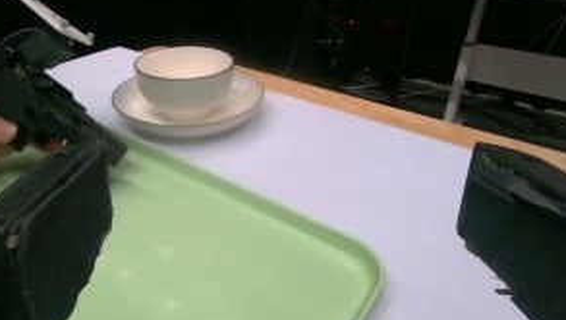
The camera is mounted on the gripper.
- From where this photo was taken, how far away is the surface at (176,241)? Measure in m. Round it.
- around 0.32 m
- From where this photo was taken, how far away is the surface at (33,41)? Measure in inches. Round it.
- around 13 in
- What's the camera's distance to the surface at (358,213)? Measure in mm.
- around 368 mm
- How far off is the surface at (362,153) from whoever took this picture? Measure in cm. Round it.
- around 45 cm
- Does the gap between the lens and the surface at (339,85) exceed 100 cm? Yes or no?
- yes
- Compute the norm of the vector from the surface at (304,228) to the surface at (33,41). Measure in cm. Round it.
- around 27 cm
